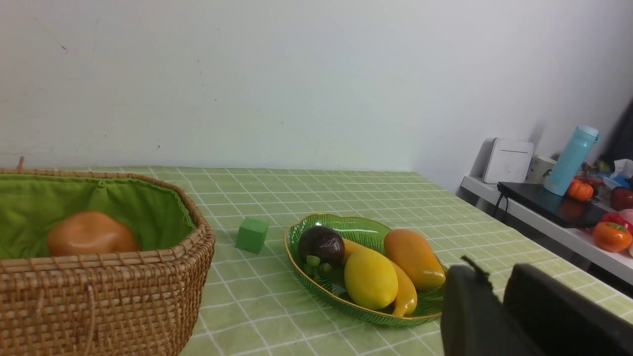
Depth comparison between the spot at pixel (332, 197) and the spot at pixel (148, 189): which is farther?
Answer: The spot at pixel (332, 197) is deeper.
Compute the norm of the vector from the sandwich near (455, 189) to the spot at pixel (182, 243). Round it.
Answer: I don't see a sandwich.
Can you estimate how far the spot at pixel (199, 23) is from the spot at pixel (452, 290)? Round it.
Answer: Roughly 28 inches.
